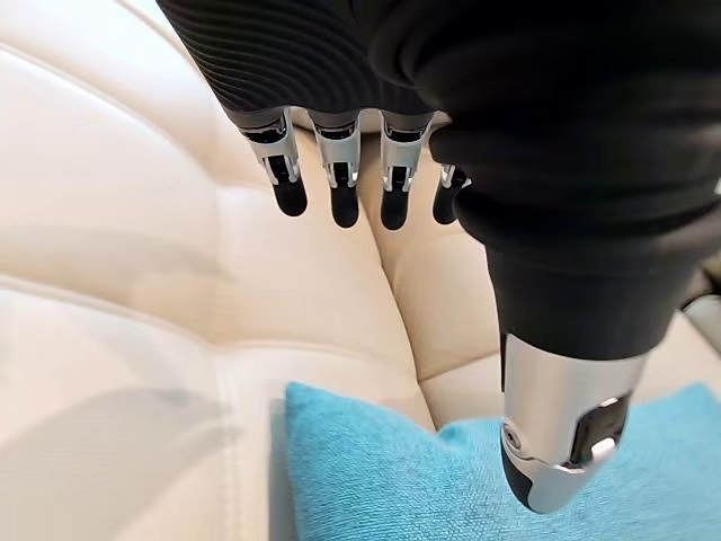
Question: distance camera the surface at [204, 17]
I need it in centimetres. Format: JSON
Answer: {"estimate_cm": 6.4}

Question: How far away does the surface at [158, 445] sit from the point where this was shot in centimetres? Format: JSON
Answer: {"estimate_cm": 17.7}

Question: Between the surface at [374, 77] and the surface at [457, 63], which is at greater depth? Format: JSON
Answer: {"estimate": "surface at [374, 77]"}

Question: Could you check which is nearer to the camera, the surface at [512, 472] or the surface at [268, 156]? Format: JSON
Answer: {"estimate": "surface at [512, 472]"}

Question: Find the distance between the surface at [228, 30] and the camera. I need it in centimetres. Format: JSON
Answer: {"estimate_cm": 6.7}

